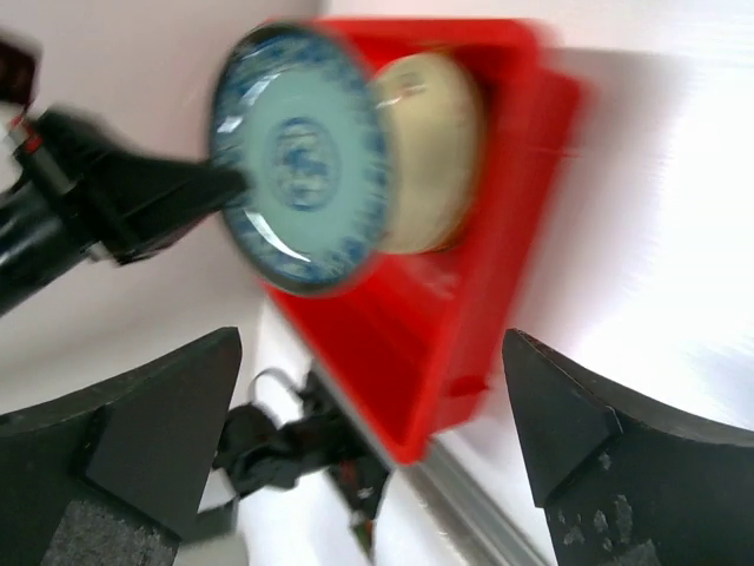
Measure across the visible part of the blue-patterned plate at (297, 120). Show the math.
True size ≈ 15.1 cm
Edges: (273, 25), (329, 289)
Size in pixels = √((329 - 273)² + (289 - 25)²) = 270 px
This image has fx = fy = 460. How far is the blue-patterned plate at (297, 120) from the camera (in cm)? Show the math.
Distance from the camera = focal length × true size / size in pixels = 460 × 15.1 / 270 = 25.7 cm
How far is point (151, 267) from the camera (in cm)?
65.8
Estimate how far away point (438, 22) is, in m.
0.283
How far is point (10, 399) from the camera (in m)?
0.628
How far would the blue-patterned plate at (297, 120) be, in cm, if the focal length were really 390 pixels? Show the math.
Distance from the camera = focal length × true size / size in pixels = 390 × 15.1 / 270 = 21.8 cm
